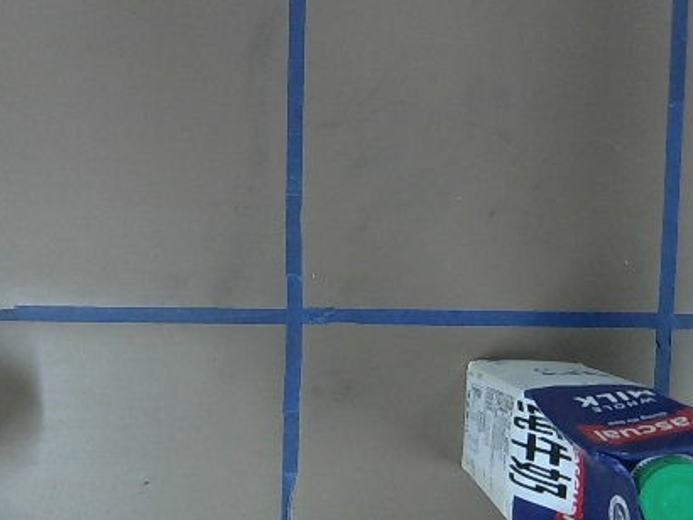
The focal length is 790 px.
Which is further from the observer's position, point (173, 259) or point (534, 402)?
point (173, 259)

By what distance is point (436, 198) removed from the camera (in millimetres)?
496

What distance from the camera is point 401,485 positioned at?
19.66 inches

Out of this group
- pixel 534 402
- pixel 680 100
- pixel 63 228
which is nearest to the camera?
pixel 534 402

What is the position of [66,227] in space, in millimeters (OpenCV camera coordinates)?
(-173, -21, 477)

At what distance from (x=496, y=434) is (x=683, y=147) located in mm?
221

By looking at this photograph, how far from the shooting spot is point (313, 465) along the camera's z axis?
0.494 m

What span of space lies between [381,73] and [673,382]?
26.9 centimetres

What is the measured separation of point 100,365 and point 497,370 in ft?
0.798

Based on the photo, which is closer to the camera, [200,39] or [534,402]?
[534,402]

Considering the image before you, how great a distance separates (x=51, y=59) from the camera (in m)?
0.473

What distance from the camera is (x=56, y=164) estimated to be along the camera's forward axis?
0.475 m

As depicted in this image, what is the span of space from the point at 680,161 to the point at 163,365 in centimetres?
34.6

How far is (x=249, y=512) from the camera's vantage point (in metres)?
0.491

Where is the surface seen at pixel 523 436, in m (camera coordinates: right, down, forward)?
(0.088, 0.088, 0.394)

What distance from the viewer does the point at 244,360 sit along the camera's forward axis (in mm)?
488

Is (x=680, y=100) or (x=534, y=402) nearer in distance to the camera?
(x=534, y=402)

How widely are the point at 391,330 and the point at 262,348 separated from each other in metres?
0.082

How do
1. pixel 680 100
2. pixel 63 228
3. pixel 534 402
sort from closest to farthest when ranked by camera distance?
pixel 534 402, pixel 63 228, pixel 680 100

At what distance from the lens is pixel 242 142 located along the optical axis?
485 millimetres

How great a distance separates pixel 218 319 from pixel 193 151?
0.105 m

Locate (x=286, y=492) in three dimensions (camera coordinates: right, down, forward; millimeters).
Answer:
(-38, 149, 493)

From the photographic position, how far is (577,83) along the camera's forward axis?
0.502m
